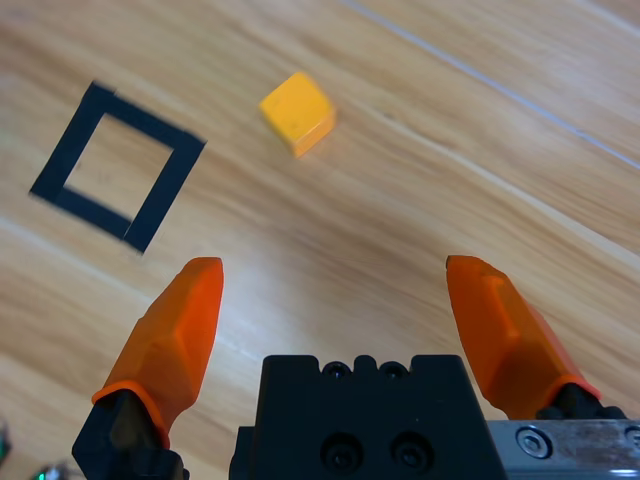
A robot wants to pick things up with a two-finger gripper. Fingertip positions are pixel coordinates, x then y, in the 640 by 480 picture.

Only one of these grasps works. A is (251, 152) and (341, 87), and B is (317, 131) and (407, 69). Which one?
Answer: A

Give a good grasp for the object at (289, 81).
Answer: [[268, 149], [327, 95]]

